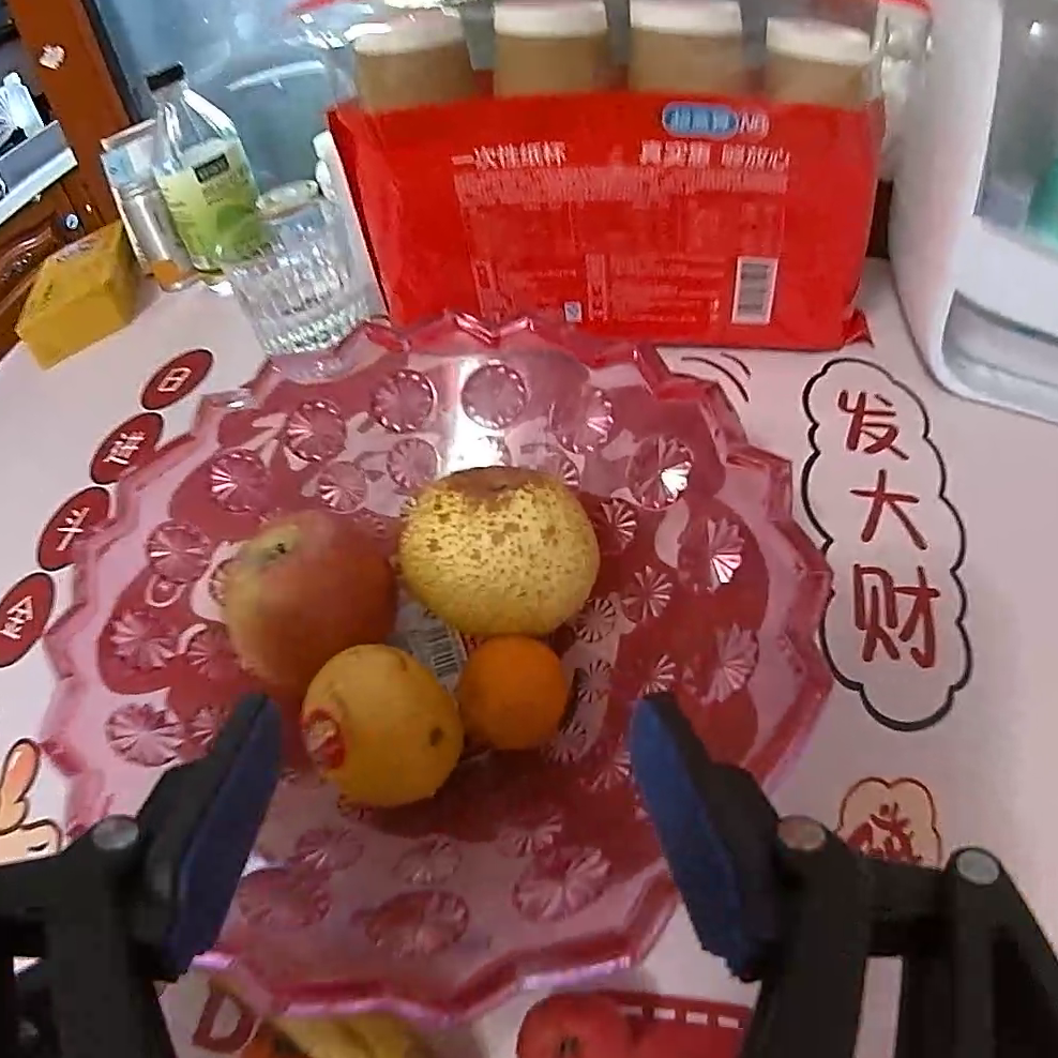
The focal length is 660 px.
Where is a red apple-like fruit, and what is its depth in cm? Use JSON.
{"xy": [306, 594], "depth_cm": 22.5}
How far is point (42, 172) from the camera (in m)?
1.147
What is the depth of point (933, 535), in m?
0.250
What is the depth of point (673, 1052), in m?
0.155
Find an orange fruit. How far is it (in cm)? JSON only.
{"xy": [515, 681], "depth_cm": 21.0}
